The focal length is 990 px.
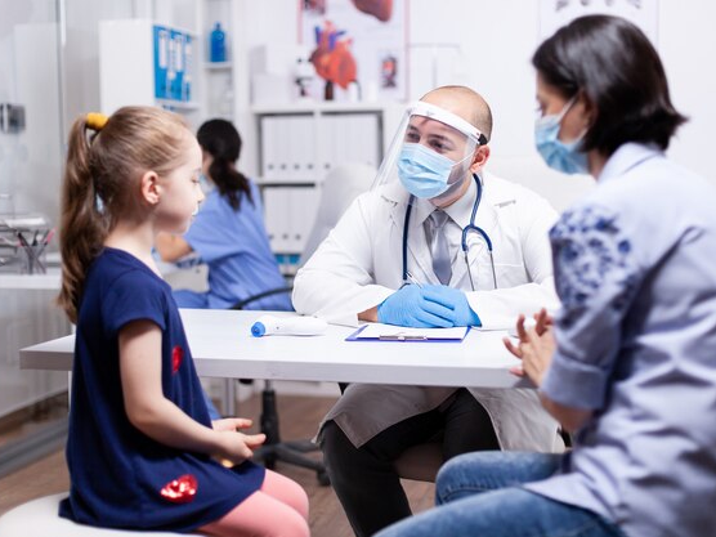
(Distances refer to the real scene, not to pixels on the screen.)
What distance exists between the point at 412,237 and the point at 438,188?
0.47 feet

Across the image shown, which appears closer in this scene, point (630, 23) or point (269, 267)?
point (630, 23)

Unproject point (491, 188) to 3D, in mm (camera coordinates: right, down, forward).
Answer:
(303, -182, 2253)

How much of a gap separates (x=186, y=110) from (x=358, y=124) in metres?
0.80

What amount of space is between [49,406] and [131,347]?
2.57 meters

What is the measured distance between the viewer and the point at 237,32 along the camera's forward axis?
182 inches

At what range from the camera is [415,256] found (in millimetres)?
2204

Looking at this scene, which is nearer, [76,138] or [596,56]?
[596,56]

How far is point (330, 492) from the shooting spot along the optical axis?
3.19 m

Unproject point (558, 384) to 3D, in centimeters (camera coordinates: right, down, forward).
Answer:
(24, 14, 121)

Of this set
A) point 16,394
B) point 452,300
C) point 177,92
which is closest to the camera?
point 452,300

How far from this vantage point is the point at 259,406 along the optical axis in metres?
4.45

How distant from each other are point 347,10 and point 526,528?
3.78 metres

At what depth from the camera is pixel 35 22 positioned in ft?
12.2

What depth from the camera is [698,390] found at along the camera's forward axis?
1.15m

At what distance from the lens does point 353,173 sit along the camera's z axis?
3.18 m

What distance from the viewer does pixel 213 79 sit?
15.4 feet

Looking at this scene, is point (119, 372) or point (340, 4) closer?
point (119, 372)

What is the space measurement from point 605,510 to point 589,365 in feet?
0.56

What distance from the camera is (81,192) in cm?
152

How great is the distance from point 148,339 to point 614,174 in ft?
2.25

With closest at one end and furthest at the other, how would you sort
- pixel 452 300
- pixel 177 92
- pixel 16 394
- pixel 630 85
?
1. pixel 630 85
2. pixel 452 300
3. pixel 16 394
4. pixel 177 92

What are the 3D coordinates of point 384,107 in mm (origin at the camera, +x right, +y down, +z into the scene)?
(116, -704, 4335)
